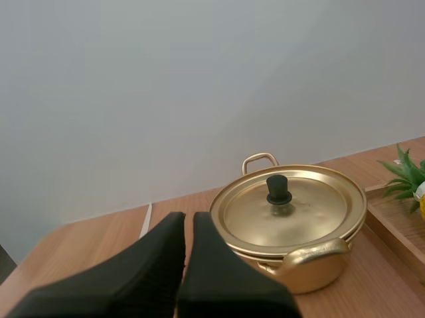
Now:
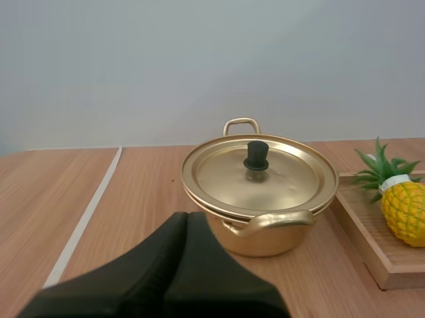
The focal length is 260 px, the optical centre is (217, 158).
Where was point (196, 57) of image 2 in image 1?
[203, 107]
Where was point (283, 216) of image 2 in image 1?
[315, 249]
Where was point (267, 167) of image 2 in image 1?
[291, 199]
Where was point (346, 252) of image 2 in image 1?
[397, 272]
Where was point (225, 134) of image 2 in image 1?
[244, 173]
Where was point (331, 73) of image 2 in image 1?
[334, 90]
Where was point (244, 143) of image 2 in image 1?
[264, 178]
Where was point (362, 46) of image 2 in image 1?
[358, 59]
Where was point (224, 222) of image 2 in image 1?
[259, 264]
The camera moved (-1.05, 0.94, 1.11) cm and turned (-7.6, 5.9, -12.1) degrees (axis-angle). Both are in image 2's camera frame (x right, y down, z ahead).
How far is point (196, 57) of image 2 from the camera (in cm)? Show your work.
Same point in image 1: (203, 107)
Lens distortion: small
With the camera's turn undone = (203, 107) rotated by (7.6, -5.9, 12.1) degrees = (190, 65)
Disparity in y = 65 - 57 = 8 px, too small to triangulate
Depth by eye ~ 41.9 cm
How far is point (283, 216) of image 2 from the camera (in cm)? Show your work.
Same point in image 1: (315, 249)
Lens distortion: small
With the camera's turn undone = (315, 249) rotated by (7.6, -5.9, 12.1) degrees = (266, 224)
Disparity in x = 266 - 283 = -17 px
Pixels from centre = 266 - 217 = 49 px
Depth = (focal length * move right - pixels from centre * move ahead) / disparity = (260 * (-1.05) - 49 * 1.11) / (-17) = (-273 - 54.39) / (-17) = -327.39 / (-17) = 19.3 cm
